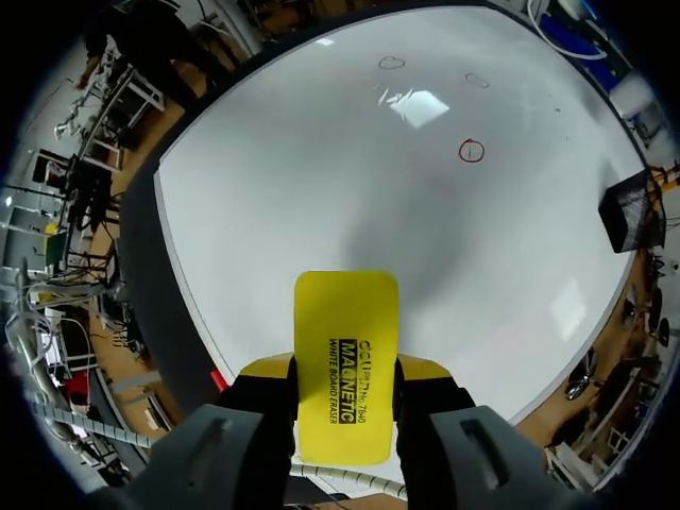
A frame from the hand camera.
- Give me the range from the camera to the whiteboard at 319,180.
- 19.8 centimetres from the camera.
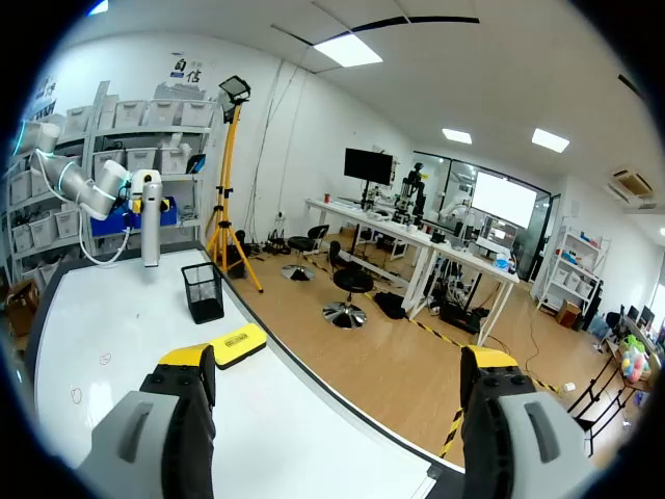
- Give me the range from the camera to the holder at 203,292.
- 36.2 centimetres from the camera.
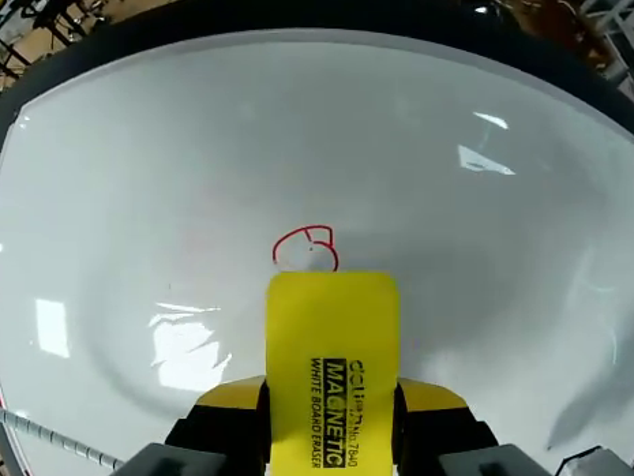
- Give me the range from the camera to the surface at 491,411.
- 13.5 centimetres from the camera.
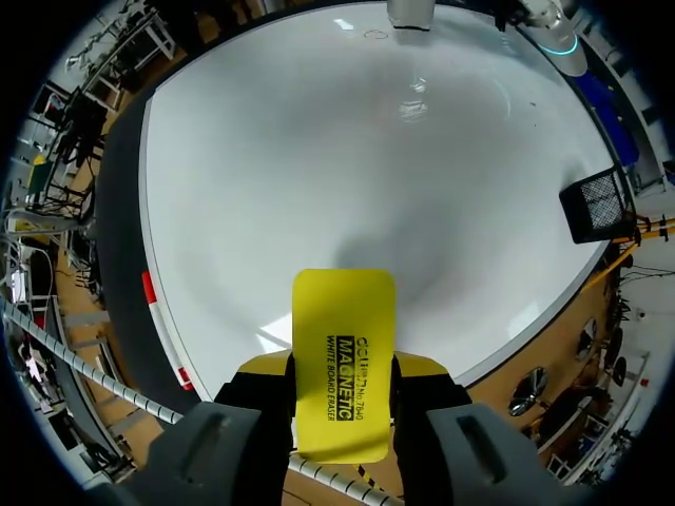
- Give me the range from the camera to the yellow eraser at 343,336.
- 9.4 centimetres from the camera.
